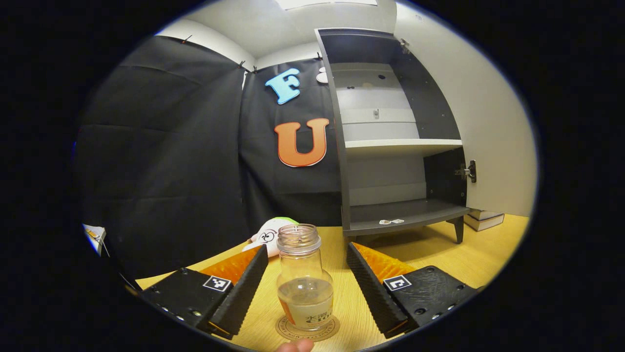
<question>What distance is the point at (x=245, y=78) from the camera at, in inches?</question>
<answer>35.6</answer>
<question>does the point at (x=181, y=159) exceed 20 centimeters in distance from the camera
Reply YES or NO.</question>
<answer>YES</answer>
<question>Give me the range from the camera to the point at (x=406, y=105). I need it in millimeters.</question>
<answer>508</answer>
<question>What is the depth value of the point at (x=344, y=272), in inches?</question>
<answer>12.3</answer>
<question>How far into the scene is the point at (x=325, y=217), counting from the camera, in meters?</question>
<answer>0.732</answer>
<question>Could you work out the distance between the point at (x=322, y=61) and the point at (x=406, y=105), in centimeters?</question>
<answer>76.9</answer>
